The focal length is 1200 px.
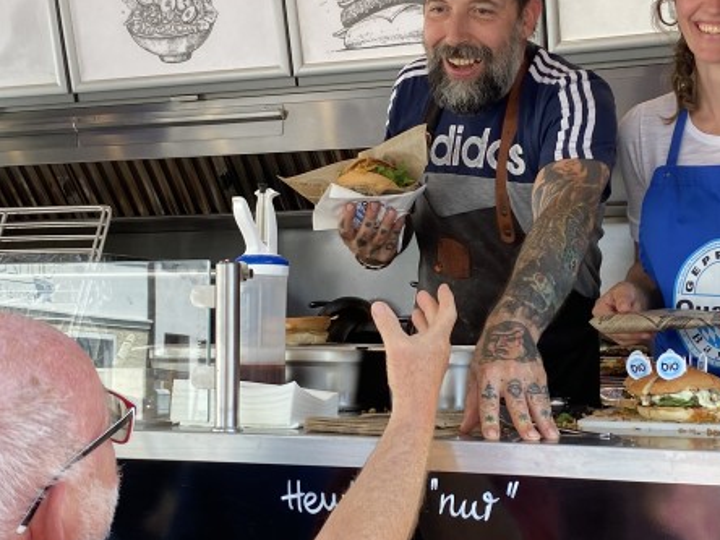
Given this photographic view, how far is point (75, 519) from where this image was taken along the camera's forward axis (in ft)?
4.01

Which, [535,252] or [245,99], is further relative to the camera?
[245,99]

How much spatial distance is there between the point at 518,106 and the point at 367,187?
0.56 m

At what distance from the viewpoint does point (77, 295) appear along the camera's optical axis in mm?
2159

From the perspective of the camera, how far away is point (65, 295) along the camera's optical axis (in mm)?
2169

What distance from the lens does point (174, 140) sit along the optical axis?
473 centimetres

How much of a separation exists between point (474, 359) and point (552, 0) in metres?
2.47

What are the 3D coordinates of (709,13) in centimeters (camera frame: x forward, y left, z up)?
(243, -72, 53)

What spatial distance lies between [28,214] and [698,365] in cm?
346

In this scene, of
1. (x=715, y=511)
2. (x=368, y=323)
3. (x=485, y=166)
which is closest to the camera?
(x=715, y=511)

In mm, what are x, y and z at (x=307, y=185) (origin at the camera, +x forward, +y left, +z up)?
(2349, 103, 166)

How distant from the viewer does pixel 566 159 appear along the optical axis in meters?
2.41

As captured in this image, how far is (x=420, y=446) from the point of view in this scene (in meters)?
1.55

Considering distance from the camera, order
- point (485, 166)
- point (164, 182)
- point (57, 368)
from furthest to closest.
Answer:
1. point (164, 182)
2. point (485, 166)
3. point (57, 368)

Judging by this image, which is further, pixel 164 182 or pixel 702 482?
pixel 164 182

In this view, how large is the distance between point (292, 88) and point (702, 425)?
298 centimetres

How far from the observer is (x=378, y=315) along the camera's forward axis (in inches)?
65.6

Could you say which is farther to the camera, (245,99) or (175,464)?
(245,99)

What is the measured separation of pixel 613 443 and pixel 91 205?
3.74 meters

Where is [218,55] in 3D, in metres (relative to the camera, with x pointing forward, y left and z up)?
(4.58, 0.54, 0.82)

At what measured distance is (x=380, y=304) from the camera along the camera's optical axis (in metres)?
1.74

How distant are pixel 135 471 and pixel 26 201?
346 cm

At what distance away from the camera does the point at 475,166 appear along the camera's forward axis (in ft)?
8.98
